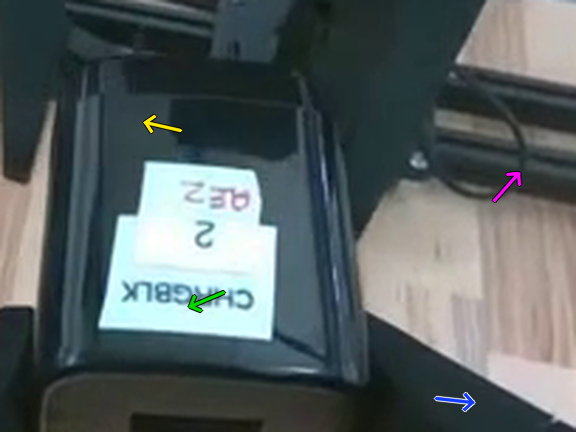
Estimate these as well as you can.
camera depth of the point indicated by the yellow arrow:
9.4 cm
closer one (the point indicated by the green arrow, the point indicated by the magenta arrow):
The point indicated by the green arrow
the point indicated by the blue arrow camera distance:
8.5 cm
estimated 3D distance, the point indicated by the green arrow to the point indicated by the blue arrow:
2.6 cm
